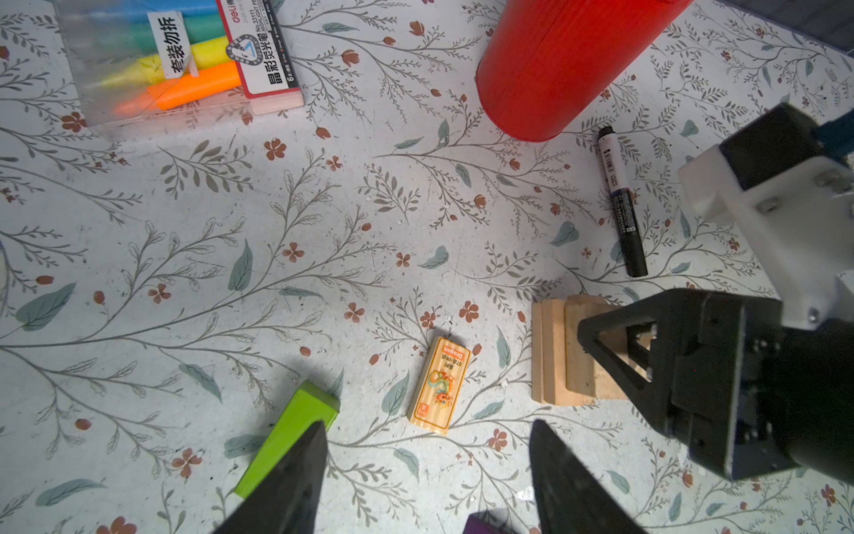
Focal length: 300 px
What about the dragon-printed block @ (439, 386), within 300 millimetres of the jaw tips? Return a boolean.
Answer:
true
